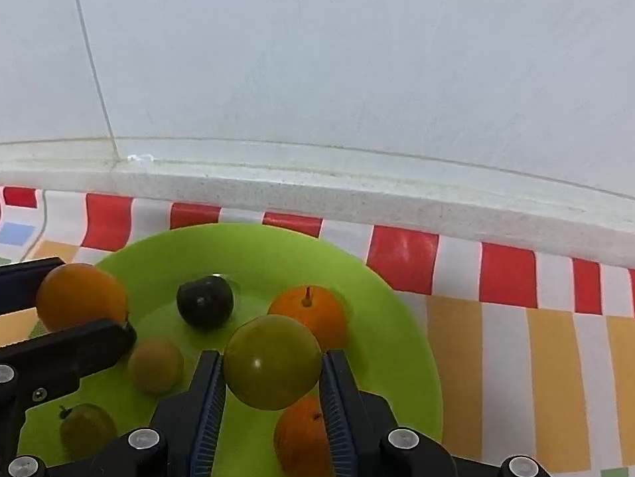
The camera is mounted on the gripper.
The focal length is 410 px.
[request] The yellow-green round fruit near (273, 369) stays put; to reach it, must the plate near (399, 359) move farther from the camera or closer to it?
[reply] closer
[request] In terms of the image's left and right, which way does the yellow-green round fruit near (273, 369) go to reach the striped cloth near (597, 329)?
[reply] right
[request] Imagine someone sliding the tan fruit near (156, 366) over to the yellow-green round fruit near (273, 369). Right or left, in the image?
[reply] right
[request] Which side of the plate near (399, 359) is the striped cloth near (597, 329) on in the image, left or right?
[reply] right
